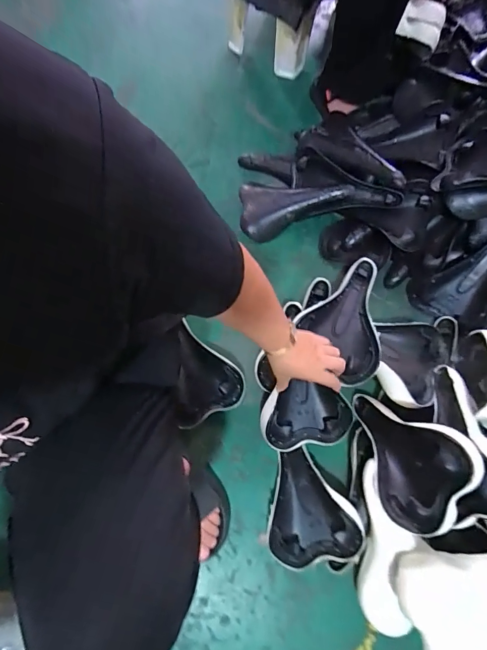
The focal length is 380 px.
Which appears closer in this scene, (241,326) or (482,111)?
(241,326)

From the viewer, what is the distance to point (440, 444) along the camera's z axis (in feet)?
1.743

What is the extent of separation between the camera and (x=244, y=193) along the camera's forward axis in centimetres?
87.8

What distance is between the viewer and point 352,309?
28.34 inches

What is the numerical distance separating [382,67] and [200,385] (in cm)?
92.8

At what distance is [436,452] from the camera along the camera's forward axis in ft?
1.770

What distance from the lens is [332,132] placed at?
82.7 cm

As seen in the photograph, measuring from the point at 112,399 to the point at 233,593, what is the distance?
0.504 meters

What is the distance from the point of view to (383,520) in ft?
2.085

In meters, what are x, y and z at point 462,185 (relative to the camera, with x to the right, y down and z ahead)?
(0.415, -0.264, 0.710)

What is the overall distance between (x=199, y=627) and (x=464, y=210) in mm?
918

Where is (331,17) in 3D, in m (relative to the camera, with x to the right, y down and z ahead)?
(0.245, -0.856, 1.046)

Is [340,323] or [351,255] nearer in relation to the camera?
[340,323]

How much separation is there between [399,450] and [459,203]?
0.497m

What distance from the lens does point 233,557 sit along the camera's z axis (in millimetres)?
672

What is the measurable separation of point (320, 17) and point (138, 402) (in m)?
1.141

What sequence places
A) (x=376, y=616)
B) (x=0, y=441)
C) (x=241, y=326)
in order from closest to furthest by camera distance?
(x=0, y=441), (x=241, y=326), (x=376, y=616)

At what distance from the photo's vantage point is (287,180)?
0.883 m

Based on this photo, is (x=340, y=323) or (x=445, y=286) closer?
(x=340, y=323)

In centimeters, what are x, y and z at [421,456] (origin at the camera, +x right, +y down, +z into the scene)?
(27.3, 20.1, 57.4)

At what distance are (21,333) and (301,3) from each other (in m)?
0.956

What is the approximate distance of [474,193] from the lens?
722 mm

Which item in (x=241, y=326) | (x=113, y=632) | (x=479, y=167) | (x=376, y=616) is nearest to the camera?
(x=113, y=632)
